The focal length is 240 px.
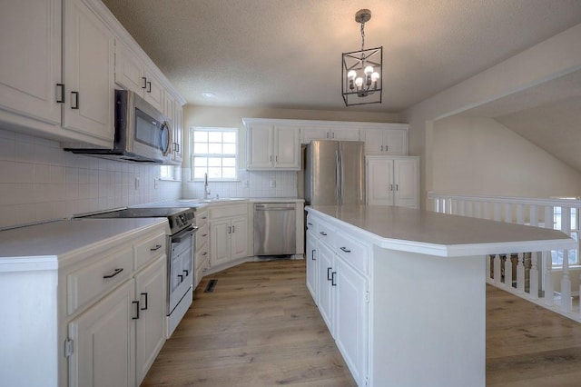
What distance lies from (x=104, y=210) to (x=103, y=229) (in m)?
1.02

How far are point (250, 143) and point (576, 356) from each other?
156 inches

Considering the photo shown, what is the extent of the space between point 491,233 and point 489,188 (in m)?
4.79

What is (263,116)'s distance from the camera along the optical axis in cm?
437

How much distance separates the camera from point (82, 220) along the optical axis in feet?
5.02

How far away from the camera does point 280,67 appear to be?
9.48 ft

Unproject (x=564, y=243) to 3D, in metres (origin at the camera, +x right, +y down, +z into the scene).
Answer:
(1.08, 0.20, 0.95)

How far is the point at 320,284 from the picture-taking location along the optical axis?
6.76 ft

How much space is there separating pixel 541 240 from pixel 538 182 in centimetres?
580

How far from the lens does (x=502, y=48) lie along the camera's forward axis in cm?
249

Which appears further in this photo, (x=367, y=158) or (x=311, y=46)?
(x=367, y=158)

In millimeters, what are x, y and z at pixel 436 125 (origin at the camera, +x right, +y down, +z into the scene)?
(2734, -1269, 4520)

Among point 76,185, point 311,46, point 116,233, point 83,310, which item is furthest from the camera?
point 311,46

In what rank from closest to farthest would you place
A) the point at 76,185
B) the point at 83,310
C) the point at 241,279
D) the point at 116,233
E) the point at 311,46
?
the point at 83,310 → the point at 116,233 → the point at 76,185 → the point at 311,46 → the point at 241,279

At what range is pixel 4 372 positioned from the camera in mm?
764

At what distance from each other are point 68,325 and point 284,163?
341cm

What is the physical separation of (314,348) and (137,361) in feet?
3.59

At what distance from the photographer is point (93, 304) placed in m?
0.94

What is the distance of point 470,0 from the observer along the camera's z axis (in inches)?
72.7

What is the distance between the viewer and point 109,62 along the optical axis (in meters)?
1.63

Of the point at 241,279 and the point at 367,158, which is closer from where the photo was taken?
the point at 241,279

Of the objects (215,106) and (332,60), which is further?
(215,106)

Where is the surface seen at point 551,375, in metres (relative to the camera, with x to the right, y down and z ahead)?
(1.61, 1.12, 1.48)
